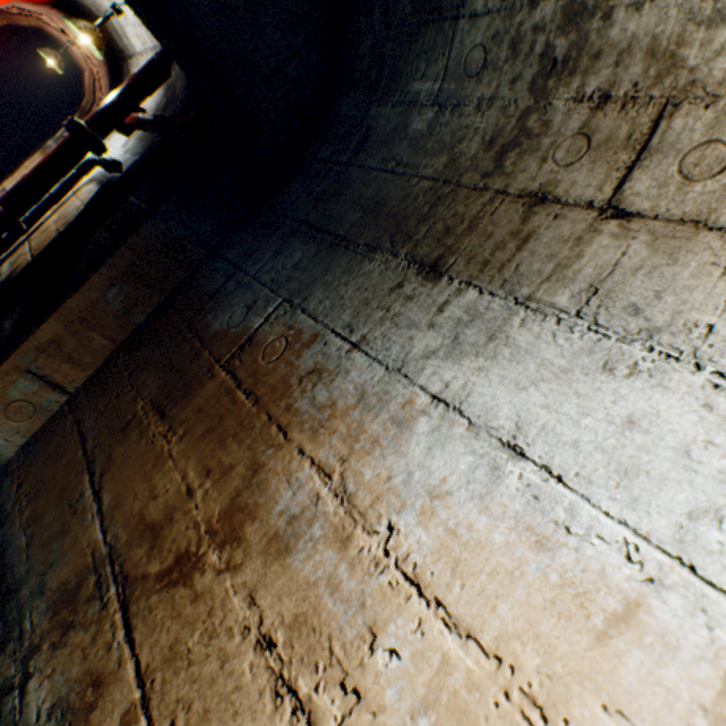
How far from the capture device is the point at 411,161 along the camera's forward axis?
1.95m

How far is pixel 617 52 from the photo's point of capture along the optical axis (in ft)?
4.46

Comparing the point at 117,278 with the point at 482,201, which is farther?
the point at 117,278

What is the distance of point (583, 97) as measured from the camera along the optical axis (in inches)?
56.4

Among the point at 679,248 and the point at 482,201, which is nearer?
the point at 679,248

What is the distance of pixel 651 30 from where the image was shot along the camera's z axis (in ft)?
4.20

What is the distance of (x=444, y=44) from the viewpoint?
6.38 ft

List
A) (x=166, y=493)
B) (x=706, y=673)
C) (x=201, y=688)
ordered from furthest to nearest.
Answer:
1. (x=166, y=493)
2. (x=201, y=688)
3. (x=706, y=673)

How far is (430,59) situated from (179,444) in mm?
1779

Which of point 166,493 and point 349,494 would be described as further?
point 166,493

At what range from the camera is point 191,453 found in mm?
1728

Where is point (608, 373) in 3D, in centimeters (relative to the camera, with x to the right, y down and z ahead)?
(52, 2, 103)

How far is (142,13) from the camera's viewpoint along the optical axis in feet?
7.02

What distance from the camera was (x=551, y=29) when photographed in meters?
1.54

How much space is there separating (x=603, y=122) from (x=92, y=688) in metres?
2.05

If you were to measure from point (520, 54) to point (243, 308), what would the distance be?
4.52 ft

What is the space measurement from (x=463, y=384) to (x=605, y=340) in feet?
1.13

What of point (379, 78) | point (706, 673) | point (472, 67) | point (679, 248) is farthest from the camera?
point (379, 78)

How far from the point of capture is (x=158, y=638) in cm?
136

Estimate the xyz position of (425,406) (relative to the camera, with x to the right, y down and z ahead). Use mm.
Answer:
(163, 109, 1269)

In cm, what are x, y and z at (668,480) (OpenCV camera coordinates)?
(55, 21, 86)

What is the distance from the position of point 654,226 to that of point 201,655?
4.87ft

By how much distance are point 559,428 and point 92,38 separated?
6372 millimetres
